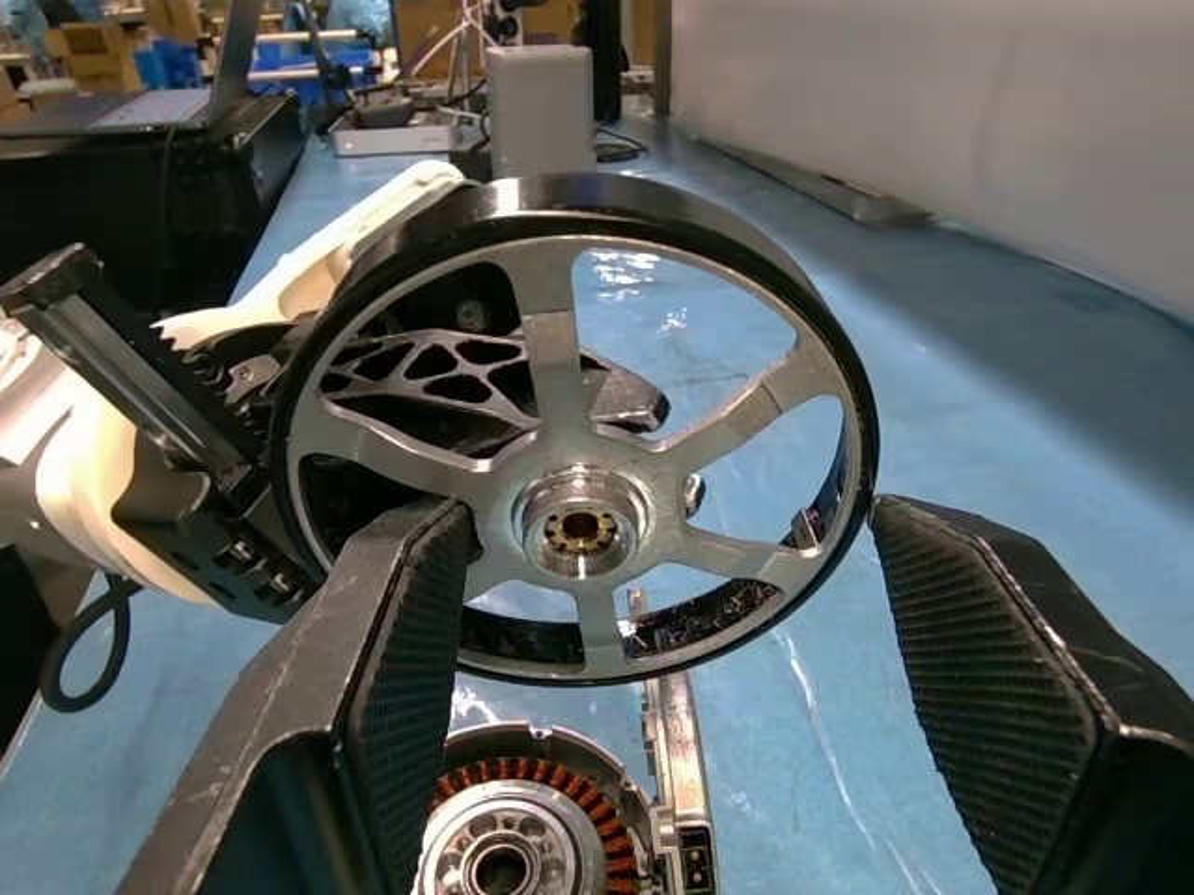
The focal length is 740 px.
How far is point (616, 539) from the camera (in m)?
0.109
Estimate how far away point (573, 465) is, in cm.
10.3
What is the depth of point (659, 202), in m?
0.087
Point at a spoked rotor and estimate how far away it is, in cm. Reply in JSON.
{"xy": [579, 498], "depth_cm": 10.2}
